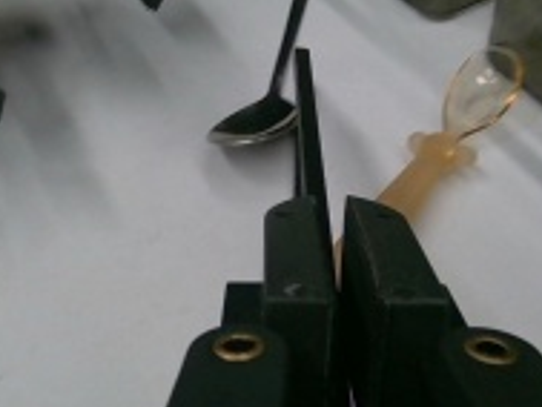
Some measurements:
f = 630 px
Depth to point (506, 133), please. approx. 25.0 cm
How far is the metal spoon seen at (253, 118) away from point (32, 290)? approx. 10.9 cm
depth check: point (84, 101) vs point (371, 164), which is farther point (84, 101)
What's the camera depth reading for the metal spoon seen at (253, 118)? approx. 25.9 cm
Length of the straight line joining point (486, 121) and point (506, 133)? approx. 1.0 cm
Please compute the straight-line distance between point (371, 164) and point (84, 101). approx. 13.8 cm
